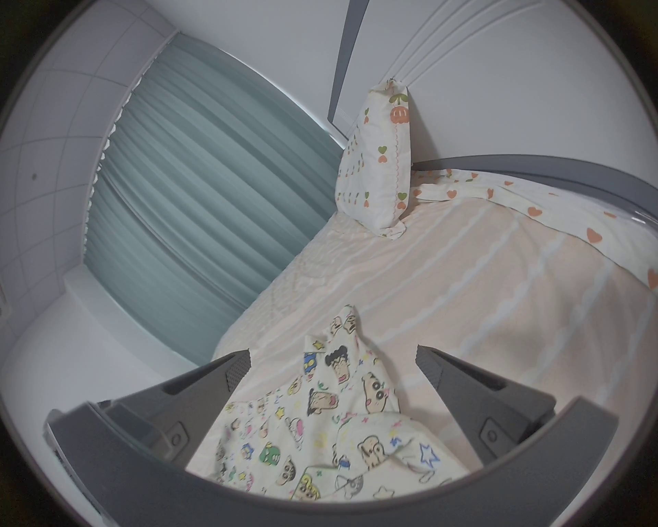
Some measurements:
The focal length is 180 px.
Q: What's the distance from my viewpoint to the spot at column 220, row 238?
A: Maybe 140.5 cm.
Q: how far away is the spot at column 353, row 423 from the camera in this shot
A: About 16.6 cm.
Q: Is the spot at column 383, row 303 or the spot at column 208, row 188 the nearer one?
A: The spot at column 383, row 303 is closest.
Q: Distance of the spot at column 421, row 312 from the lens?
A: It's roughly 23.8 cm from the lens.
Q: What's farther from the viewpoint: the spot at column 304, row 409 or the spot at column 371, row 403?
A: The spot at column 304, row 409 is farther.
